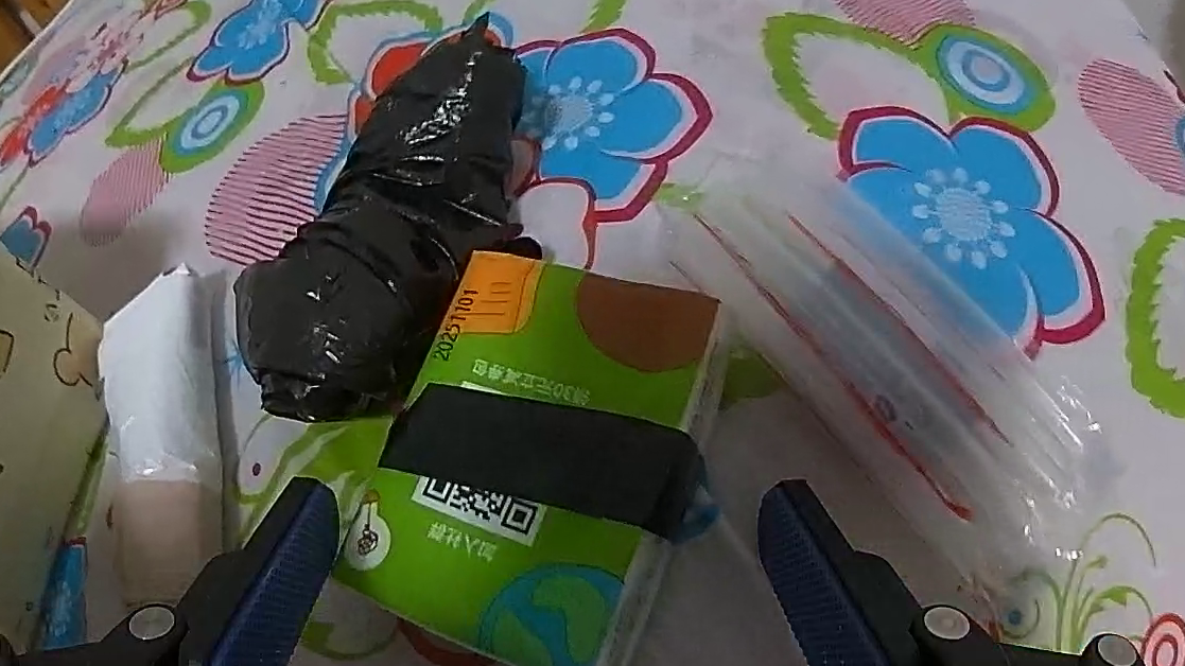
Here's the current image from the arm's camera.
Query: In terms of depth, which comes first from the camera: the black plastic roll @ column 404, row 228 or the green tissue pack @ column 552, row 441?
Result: The green tissue pack.
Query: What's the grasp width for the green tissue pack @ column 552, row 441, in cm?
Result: About 5.4 centimeters.
